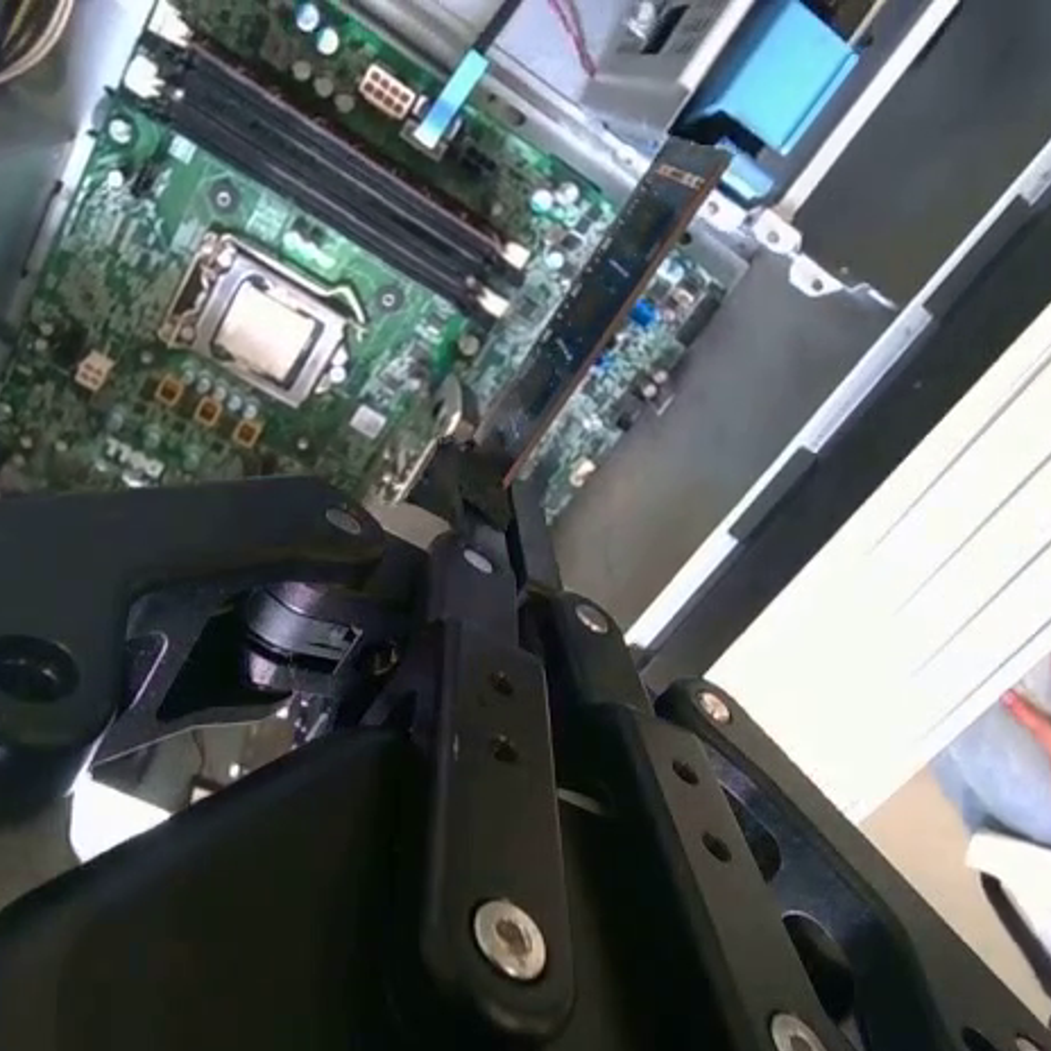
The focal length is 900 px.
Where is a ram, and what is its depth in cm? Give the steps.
Position in the image: (603, 295)
Opposite edges: (500, 448), (701, 146)
Size in the image = sqrt((701 - 500)^2 + (448 - 146)^2) = 363 px
Physical size: about 6.0 cm
Distance = focal length * physical size / size in the image = 900 * 6.0 / 363 = 14.9 cm
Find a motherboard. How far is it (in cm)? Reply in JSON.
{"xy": [118, 388], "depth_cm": 38.6}
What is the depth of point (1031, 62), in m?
0.262
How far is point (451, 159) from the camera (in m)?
0.344
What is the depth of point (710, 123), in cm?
22.1
